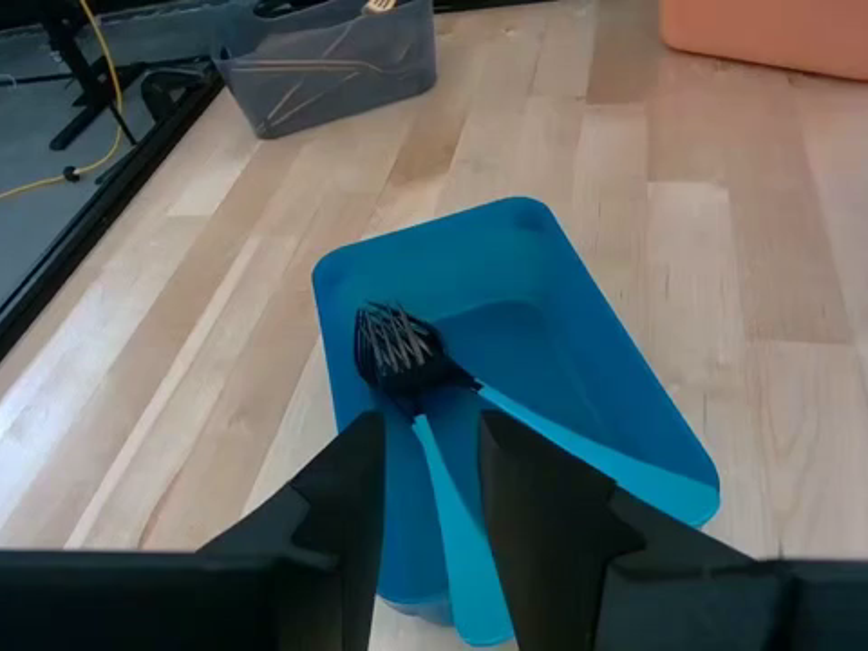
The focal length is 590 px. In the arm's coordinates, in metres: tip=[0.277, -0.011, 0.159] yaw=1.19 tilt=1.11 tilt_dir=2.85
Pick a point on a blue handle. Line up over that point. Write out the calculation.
Blue handle: at (483, 622)
Spot straight below the gripper: (473, 617)
Gap right in the picture ~ 0.004 m
Gap up in the picture ~ -0.001 m
Picture right, in the arm's axes = (cos(yaw), sin(yaw)) = (cos(1.19), sin(1.19)) = (0.372, 0.928)
Picture up, in the arm's axes = (-sin(yaw), cos(yaw)) = (-0.928, 0.372)
Move = gap right * picture right + gap up * picture up = 0.004 * (0.372, 0.928) + (-0.001) * (-0.928, 0.372) = (0.002, 0.003) m
Goal = tip + move = (0.277, -0.011) + (0.002, 0.003) = (0.279, -0.008) m
Distance to move = sqrt(0.002**2 + 0.003**2) = 0.004 m
Lined up before moving (within 0.02 m)? 0.004 < 0.02, so yes
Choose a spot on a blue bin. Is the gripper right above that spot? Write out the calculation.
Blue bin: at (483, 270)
Spot straight below the gripper: (473, 617)
Gap right in the picture ~ 0.026 m
Gap up in the picture ~ 0.193 m
Picture right, in the arm's axes = (cos(yaw), sin(yaw)) = (cos(1.19), sin(1.19)) = (0.372, 0.928)
Picture up, in the arm's axes = (-sin(yaw), cos(yaw)) = (-0.928, 0.372)
Move = gap right * picture right + gap up * picture up = 0.026 * (0.372, 0.928) + 0.193 * (-0.928, 0.372) = (-0.169, 0.096) m
Goal = tip + move = (0.277, -0.011) + (-0.169, 0.096) = (0.108, 0.085) m
Distance to move = sqrt((-0.169)**2 + 0.096**2) = 0.194 m
Lined up (within 0.02 m)? 0.194 >= 0.02, so no
